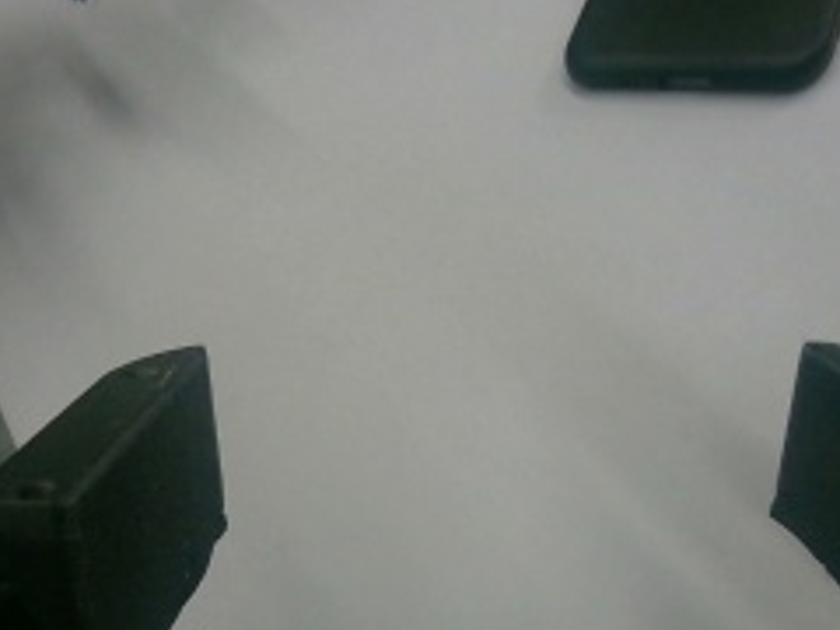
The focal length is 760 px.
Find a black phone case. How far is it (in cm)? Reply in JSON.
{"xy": [663, 36], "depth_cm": 22.5}
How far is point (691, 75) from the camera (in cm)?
22.1
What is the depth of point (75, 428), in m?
0.079
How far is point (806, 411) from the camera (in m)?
0.100
